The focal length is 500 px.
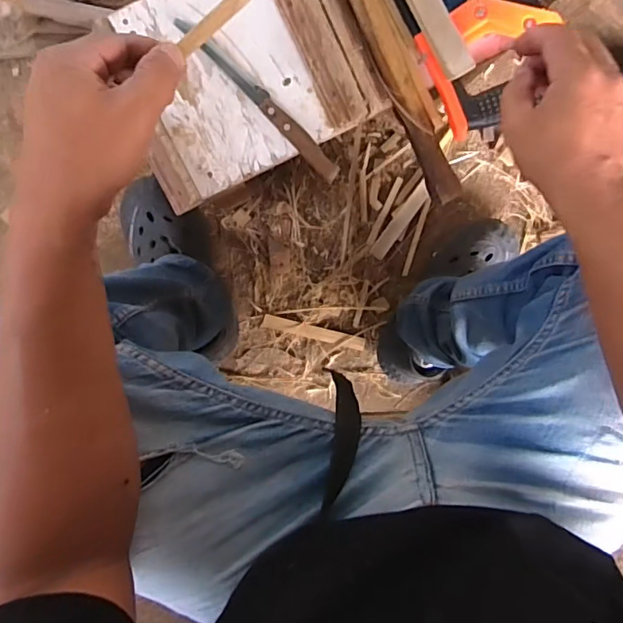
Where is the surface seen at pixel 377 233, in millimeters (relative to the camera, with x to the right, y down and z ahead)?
(102, -121, 776)

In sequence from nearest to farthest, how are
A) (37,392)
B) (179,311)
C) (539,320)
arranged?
(37,392), (539,320), (179,311)

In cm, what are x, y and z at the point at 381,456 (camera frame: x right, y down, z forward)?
(6.1, 12.5, 43.8)

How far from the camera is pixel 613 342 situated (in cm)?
34.9

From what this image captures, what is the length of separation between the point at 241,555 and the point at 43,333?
0.238m

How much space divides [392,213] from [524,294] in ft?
0.931

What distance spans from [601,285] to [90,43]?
0.352m

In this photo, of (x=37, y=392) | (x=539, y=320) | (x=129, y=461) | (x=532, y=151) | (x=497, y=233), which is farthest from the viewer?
(x=497, y=233)

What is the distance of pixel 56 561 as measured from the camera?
11.09 inches

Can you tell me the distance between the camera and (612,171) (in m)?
0.333

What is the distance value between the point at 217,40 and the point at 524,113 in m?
0.273

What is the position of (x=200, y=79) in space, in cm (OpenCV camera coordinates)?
(-10.0, -21.0, 45.3)

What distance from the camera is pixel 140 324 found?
0.498m

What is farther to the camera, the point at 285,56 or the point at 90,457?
the point at 285,56

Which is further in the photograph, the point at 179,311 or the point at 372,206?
the point at 372,206

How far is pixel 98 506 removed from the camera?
0.296 meters

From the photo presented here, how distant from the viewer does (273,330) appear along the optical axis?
79.9 centimetres

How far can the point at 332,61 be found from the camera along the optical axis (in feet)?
1.427

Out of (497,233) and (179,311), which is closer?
(179,311)

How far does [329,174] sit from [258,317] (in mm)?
365

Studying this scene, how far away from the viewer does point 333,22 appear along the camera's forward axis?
0.425 meters

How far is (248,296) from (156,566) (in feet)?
1.522

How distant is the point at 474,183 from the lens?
0.776 m
